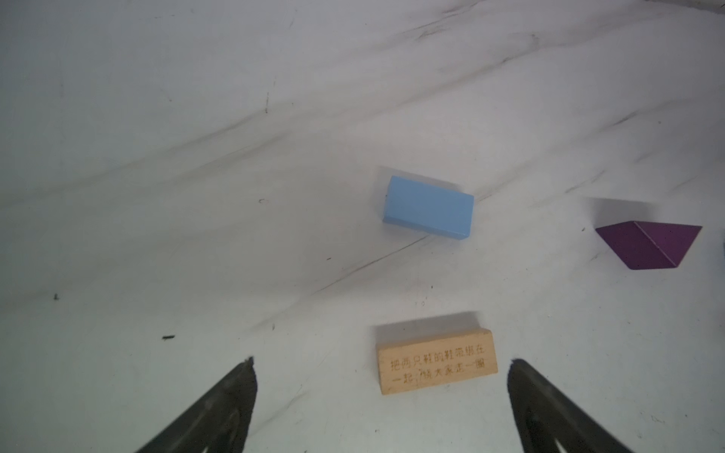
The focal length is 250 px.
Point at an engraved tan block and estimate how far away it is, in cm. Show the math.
Location: (444, 359)
Edges: (378, 370), (494, 352)
Apparent size = sqrt((494 - 378)^2 + (370 - 352)^2) = 117 px
Real size: about 7.3 cm
Depth = focal length * real size / apparent size = 250 * 7.3 / 117 = 15.6 cm
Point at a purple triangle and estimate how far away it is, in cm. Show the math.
Location: (650, 244)
Edges: (646, 268), (649, 222)
Apparent size = sqrt((649 - 646)^2 + (268 - 222)^2) = 46 px
Real size: about 3.2 cm
Depth = focal length * real size / apparent size = 250 * 3.2 / 46 = 17.4 cm
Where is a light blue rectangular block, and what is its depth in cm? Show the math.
Location: (429, 208)
Edges: (386, 198), (471, 218)
Apparent size = sqrt((471 - 386)^2 + (218 - 198)^2) = 87 px
Real size: about 5.9 cm
Depth = focal length * real size / apparent size = 250 * 5.9 / 87 = 17.0 cm
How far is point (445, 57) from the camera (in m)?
0.210
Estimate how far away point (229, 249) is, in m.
0.163
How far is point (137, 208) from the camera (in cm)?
16.1
